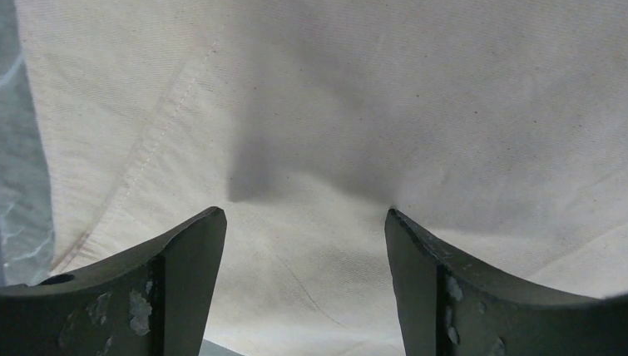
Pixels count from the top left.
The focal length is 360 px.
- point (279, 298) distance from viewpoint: 0.196 m
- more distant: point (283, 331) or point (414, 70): point (283, 331)
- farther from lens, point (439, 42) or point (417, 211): point (417, 211)
